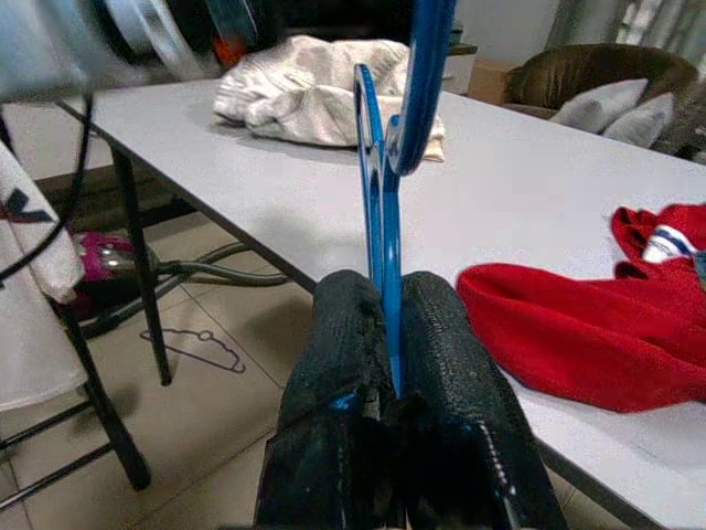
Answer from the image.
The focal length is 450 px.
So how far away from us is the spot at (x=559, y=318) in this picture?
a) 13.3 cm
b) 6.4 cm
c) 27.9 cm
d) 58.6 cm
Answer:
c
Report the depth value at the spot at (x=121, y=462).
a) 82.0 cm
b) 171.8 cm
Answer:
a
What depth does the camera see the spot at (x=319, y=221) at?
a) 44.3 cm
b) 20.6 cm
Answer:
a
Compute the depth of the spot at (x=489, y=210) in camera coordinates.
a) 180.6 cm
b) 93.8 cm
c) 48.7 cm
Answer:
c
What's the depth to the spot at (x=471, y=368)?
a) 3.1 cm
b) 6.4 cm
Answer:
b
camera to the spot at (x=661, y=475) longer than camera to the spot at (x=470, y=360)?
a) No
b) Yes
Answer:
b
